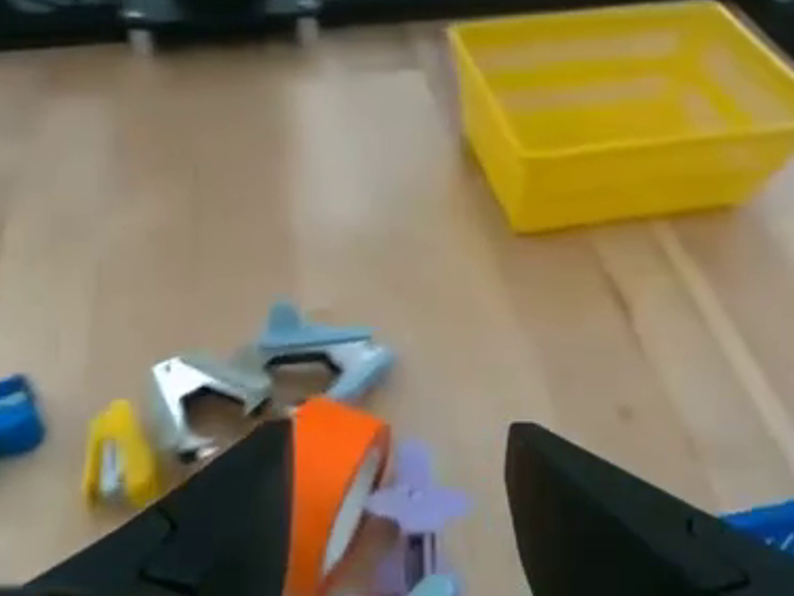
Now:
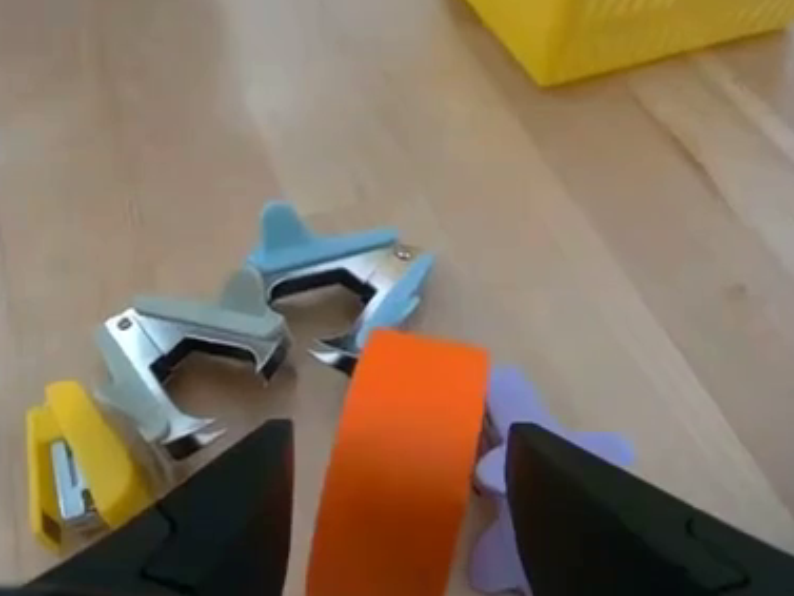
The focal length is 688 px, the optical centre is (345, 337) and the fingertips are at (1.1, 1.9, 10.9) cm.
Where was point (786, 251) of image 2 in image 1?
[675, 385]
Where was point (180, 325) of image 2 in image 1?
[203, 374]
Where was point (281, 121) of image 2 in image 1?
[320, 232]
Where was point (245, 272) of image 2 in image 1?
[251, 345]
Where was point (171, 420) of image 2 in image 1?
[184, 437]
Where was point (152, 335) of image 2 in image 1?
[184, 378]
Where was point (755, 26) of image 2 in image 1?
[703, 202]
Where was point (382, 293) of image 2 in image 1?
[344, 374]
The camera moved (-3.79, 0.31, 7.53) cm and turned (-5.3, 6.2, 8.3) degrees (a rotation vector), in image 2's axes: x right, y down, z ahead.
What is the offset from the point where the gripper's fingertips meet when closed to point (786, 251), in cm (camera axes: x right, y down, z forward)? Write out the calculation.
In image 1: (675, 385)
Lens distortion: small
Corrected for the turn = (675, 385) rotated by (5.3, -6.2, -8.3) degrees = (587, 280)
Shift in x = 587 − 786 = -199 px
Pixels from centre = 587 − 345 = 242 px
Depth = (focal length × move right − pixels from centre × move ahead) ÷ shift = (688 × (-3.79) − 242 × 7.53) ÷ (-199) = (-2607.52 − 1822.26) ÷ (-199) = -4429.78 ÷ (-199) = 22.3 cm
Right of the camera ≈ 14.5 cm
Down from the camera ≈ -2.8 cm
Offset = (right, down, depth) − fingertips = (14.5, -2.8, 22.3) − (1.1, 1.9, 10.9) = (13.4, -4.7, 11.4) cm
Is that point where the fingertips would close? no
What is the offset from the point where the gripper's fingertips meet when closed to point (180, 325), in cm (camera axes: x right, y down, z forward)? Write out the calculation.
In image 1: (203, 374)
Lens distortion: small
Corrected for the turn = (203, 374) rotated by (5.3, -6.2, -8.3) degrees = (126, 337)
Shift in x = 126 − 180 = -54 px
Pixels from centre = 126 − 345 = -219 px
Depth = (focal length × move right − pixels from centre × move ahead) ÷ shift = (688 × (-3.79) − (-219) × 7.53) ÷ (-54) = (-2607.52 − (-1649.07)) ÷ (-54) = -958.45 ÷ (-54) = 17.7 cm
Right of the camera = (x − centre x) × depth ÷ focal length = (180 − 345) × 17.7 ÷ 688 = -4.2 cm
Down from the camera = (y − centre y) × depth ÷ focal length = (325 − 337) × 17.7 ÷ 688 = -0.3 cm
Offset = (right, down, depth) − fingertips = (-4.2, -0.3, 17.7) − (1.1, 1.9, 10.9) = (-5.3, -2.2, 6.8) cm
Is that point where the fingertips would close? no
